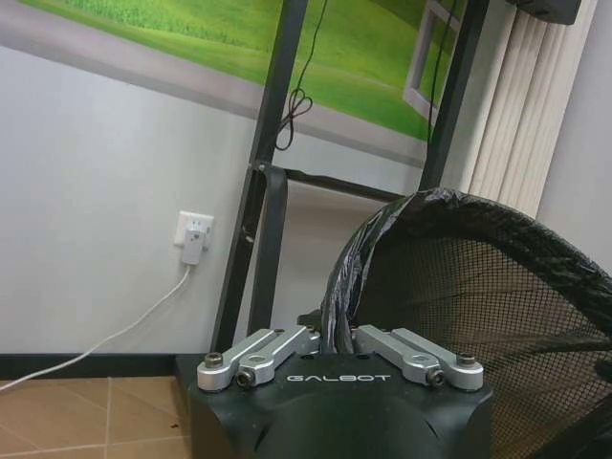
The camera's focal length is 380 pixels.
Input: What's the spatial distance between the spot at pixel (x=467, y=110) and the bin at pixel (x=459, y=287) in centimeters? Answer in JSON.
Output: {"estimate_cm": 100.8}
Input: So how far away from us is the spot at pixel (x=384, y=221) in this picture in centimeters? Answer in JSON.
Output: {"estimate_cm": 23.8}
Input: Is the bin at pixel (x=459, y=287) more in the foreground than the spot at pixel (x=467, y=110)? Answer in JSON.
Output: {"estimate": true}
Input: What's the spatial distance between the spot at pixel (x=88, y=216) and the spot at pixel (x=384, y=221) in centimeters? Answer in JSON.
Output: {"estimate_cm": 79.8}
Input: what depth is the spot at pixel (x=170, y=114) at
Give it in centimeters. Answer in JSON.
Output: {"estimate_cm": 85.5}
Input: Tell me how far into the scene the spot at pixel (x=541, y=126) sits, measured from the camera. Give it in centimeters. Answer in JSON.
Output: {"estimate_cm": 117.7}
